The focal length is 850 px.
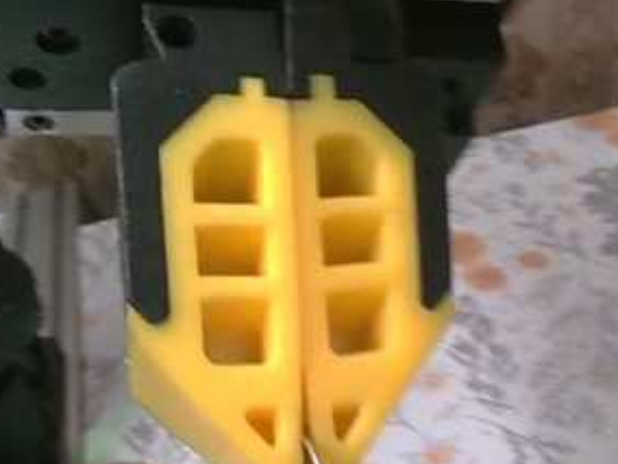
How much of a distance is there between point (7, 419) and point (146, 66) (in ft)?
1.20

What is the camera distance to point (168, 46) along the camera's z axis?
140mm

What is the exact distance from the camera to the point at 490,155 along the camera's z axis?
28.08 inches

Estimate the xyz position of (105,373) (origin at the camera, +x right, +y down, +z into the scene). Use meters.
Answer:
(-0.130, 0.092, 0.556)

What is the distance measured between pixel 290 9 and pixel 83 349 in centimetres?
47.9

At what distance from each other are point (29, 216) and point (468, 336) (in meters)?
0.39

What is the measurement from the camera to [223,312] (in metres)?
0.13

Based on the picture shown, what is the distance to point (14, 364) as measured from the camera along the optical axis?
0.45m

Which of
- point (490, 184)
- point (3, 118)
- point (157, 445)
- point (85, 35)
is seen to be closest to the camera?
point (85, 35)

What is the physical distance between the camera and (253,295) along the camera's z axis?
12.8cm

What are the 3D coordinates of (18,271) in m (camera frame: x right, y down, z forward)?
(-0.144, 0.021, 0.441)

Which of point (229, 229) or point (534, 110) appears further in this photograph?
point (534, 110)

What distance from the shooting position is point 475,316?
21.66 inches

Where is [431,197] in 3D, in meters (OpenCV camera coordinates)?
(0.020, -0.005, 0.136)

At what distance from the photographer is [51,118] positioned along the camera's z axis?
173 millimetres

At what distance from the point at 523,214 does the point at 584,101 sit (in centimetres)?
25.3

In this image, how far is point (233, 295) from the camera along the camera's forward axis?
12.7 cm

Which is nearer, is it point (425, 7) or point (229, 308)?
point (229, 308)

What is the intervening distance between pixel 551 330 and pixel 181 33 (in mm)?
439

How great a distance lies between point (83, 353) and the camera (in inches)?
22.58

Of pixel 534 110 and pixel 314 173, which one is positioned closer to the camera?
pixel 314 173

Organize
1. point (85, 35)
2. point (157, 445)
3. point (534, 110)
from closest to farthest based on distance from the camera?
1. point (85, 35)
2. point (157, 445)
3. point (534, 110)

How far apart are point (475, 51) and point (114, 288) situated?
49.6 centimetres
